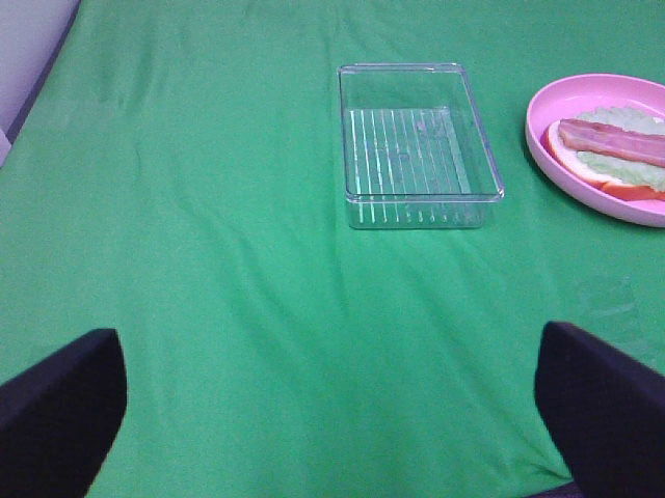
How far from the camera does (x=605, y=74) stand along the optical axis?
575 millimetres

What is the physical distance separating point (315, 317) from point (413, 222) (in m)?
0.124

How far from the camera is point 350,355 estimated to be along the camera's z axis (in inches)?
15.00

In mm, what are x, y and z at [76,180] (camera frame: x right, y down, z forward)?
(-239, -44, 487)

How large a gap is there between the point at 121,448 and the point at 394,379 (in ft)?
0.618

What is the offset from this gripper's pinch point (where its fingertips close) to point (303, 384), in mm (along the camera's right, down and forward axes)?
(-19, 81, 246)

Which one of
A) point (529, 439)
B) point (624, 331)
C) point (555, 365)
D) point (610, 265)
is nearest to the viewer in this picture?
point (555, 365)

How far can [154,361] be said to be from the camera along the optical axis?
14.73 inches

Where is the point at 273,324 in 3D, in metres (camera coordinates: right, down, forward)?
(-0.044, 0.076, 0.395)

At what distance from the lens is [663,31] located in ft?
2.263

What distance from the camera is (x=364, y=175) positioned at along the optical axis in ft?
1.644

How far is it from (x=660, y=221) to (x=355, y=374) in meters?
0.298

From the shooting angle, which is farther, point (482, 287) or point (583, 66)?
point (583, 66)

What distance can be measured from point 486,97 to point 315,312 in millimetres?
342

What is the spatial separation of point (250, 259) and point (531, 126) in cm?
30.5

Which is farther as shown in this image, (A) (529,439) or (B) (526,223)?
(B) (526,223)

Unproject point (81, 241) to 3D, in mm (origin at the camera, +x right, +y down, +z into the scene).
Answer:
(-213, 13, 442)

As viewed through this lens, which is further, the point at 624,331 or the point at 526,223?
the point at 526,223

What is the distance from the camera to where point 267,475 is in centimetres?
32.8

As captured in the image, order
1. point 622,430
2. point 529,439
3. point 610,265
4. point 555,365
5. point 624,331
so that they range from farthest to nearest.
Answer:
point 610,265
point 624,331
point 529,439
point 555,365
point 622,430

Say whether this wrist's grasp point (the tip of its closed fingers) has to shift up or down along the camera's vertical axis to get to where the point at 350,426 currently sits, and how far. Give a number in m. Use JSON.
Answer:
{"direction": "down", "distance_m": 0.104}

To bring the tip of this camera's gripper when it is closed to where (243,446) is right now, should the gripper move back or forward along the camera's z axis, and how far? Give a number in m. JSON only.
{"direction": "forward", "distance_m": 0.218}

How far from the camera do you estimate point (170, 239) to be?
44.6cm

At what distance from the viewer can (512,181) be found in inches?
19.82

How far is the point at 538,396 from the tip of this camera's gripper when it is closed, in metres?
0.050

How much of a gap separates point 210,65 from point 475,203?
36.1cm

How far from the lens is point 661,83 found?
615 mm
